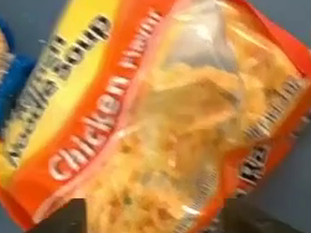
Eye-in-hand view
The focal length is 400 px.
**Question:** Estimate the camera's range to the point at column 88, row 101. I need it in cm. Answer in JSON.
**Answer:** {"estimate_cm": 14.7}

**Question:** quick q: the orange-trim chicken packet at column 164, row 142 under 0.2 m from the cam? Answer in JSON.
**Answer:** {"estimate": true}

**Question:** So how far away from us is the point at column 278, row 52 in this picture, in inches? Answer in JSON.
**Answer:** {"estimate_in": 5.1}

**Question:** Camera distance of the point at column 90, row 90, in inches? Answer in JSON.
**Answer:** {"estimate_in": 5.8}

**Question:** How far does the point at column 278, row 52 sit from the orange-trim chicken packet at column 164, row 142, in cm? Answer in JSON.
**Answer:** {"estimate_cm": 4.5}

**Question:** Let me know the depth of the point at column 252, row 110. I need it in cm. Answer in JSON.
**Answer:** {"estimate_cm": 13.0}

